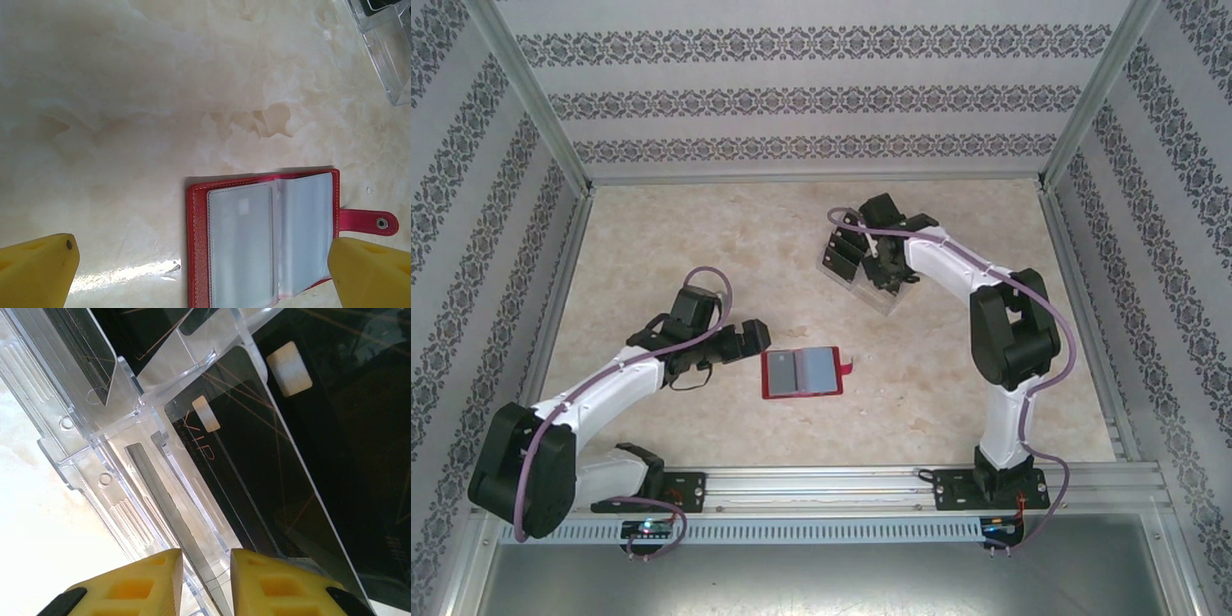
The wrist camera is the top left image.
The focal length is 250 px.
[request] lateral delta fingertips to the card holder at (256, 238)
[reply] right by 3.9 centimeters
[request] Along the tool's pointing axis, how far past the tip is the card holder at (256, 238)?
[reply] 6.9 centimeters
